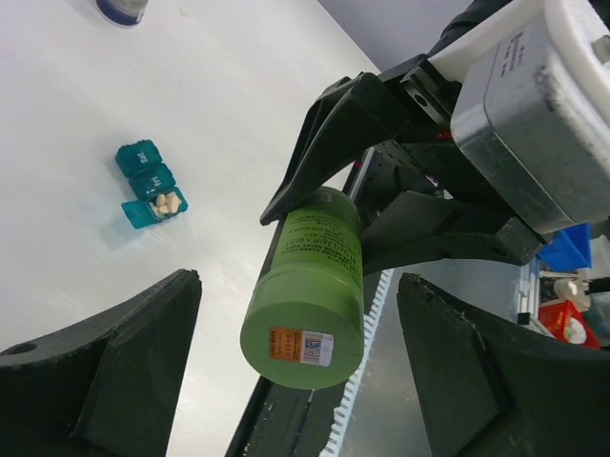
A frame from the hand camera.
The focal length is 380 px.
What's the range from the camera to the spot at (195,85), in cm? A rough figure will do. Say it as you would aloud.
Answer: forty-eight centimetres
How far does the spot at (66,311) lie from the point of view of this shot, in cm? A rough figure will do. Say it as you would aloud.
Answer: thirty-four centimetres
Depth of the spot at (416,18) from the viewer, in cm? A rough figure will do. Say it as you would aloud.
Answer: sixty-seven centimetres
depth of the spot at (444,172)
In cm, please. A rough figure will do. Say it as you would aloud.
Answer: sixteen centimetres
Distance between the spot at (594,163) and the spot at (66,311) please
In cm, please. A rough figure will do. Say it as you would aloud.
Answer: thirty-nine centimetres
Where along the depth axis is the spot at (594,163), counting from the camera, in cm? A rough figure will do. Say it as you would aloud.
Answer: eight centimetres
How far is the spot at (547,31) from where the picture was taken, in cm? A rough figure will do. Say it as you would aloud.
Answer: eight centimetres
What's the camera depth reading for the spot at (544,221), in cm? A rough figure will do. Say it as you would aloud.
Answer: nine centimetres
